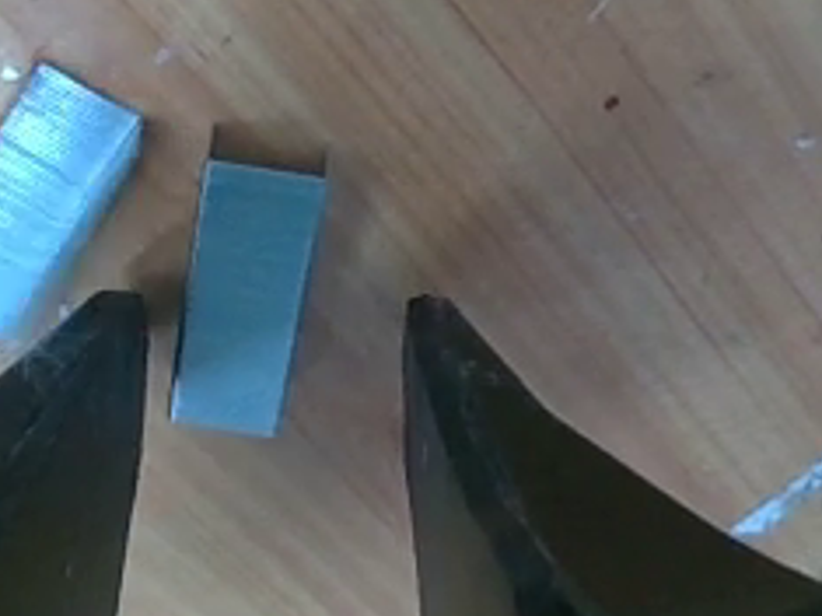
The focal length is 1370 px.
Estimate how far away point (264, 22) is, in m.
0.136
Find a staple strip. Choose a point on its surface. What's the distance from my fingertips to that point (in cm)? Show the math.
Where the fingertips would meet: at (269, 328), depth: about 14.9 cm
Staple strip: at (253, 309), depth: about 14.6 cm
Forward = object depth - fingertip depth = 14.6 - 14.9 = -0.3 cm
Right of the fingertips: about -0.2 cm
Down from the fingertips: about -0.2 cm
Straight-line distance = sqrt(forward^2 + right^2 + down^2) = sqrt((-0.3)^2 + (-0.2)^2 + (-0.2)^2) = 0.4 cm
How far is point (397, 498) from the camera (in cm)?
16.6
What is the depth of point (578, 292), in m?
0.150
